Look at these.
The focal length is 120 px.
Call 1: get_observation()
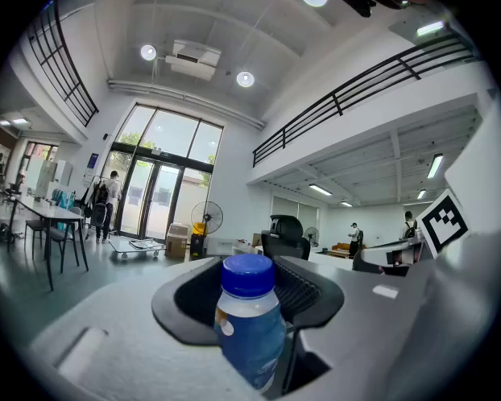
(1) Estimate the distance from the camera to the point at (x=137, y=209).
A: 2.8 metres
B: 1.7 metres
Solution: A
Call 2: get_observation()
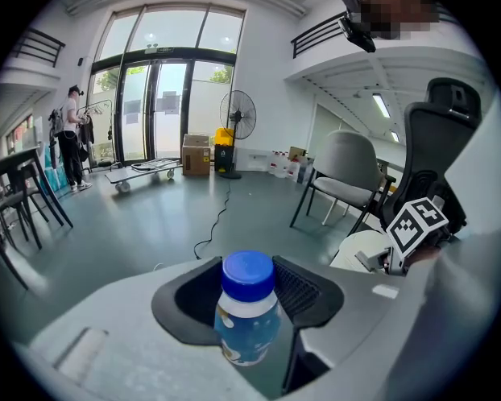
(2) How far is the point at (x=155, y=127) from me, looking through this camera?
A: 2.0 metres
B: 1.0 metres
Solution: A
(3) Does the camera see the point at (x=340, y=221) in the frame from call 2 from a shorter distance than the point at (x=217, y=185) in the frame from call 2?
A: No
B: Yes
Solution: B
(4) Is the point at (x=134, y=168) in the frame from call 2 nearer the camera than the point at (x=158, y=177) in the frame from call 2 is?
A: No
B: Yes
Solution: B
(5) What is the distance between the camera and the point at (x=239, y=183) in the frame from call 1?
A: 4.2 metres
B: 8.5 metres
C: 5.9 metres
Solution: A
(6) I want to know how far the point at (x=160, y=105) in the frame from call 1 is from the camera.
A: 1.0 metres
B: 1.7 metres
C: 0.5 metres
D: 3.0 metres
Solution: D
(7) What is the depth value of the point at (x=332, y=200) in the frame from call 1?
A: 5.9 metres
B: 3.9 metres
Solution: A
